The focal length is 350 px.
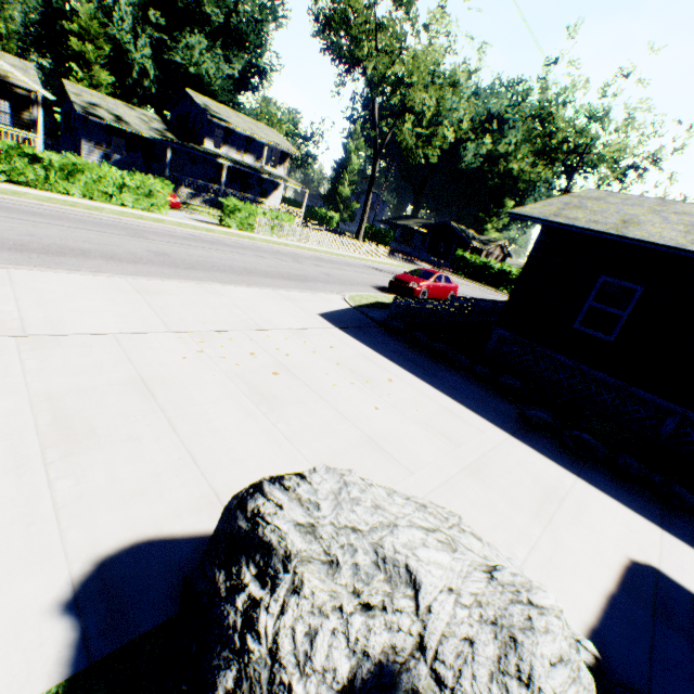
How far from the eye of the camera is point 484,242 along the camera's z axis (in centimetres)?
5722

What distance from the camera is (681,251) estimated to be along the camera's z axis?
7.70 m

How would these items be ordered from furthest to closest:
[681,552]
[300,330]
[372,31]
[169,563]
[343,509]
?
[372,31] > [300,330] > [681,552] > [169,563] > [343,509]

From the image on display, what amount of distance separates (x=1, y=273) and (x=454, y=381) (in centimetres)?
1020

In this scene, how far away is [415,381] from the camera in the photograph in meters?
8.18

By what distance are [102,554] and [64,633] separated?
0.57m

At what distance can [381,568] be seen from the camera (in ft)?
6.87

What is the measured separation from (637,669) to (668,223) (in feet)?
35.3

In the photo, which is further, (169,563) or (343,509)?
(169,563)

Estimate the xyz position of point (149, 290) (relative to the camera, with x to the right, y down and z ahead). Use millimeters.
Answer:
(-4825, -1388, 8461)

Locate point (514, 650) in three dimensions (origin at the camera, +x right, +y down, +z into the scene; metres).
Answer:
(0.90, 1.63, 1.86)

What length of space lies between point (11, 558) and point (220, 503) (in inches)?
61.7

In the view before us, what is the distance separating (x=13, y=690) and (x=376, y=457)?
3888 millimetres

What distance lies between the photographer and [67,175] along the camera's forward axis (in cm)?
1656

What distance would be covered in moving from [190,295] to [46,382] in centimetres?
472

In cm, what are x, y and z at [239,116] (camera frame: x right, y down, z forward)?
(-1234, -2635, 3969)

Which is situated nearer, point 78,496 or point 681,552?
point 78,496

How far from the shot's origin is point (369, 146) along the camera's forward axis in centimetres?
7806

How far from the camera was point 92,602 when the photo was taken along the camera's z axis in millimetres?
2525

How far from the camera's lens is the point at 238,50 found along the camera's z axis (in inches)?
1880

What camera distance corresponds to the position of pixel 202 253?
1417 centimetres

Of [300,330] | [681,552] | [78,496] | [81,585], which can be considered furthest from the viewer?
[300,330]

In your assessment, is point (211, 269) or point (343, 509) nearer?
point (343, 509)
